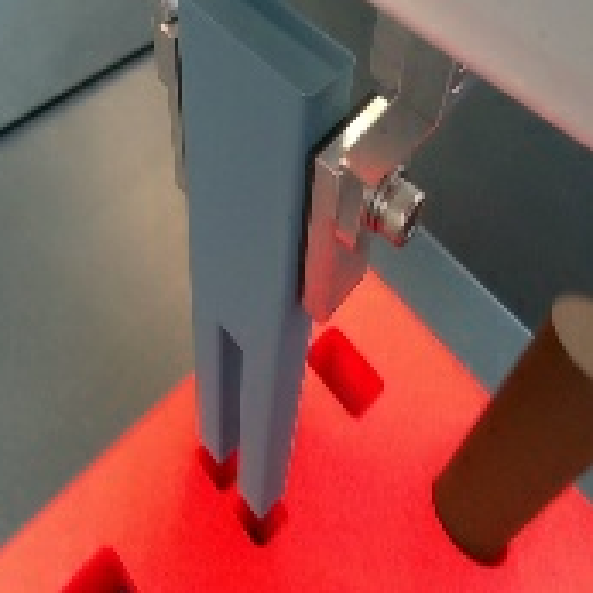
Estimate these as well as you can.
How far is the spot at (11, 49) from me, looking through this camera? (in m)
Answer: 0.377 m.
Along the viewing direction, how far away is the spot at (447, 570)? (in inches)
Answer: 9.1 in.
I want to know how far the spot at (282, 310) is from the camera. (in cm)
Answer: 14.2 cm.
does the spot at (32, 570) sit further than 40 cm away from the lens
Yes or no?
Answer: No.
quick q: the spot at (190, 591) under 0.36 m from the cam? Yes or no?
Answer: Yes.
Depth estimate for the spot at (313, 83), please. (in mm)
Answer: 106 mm.
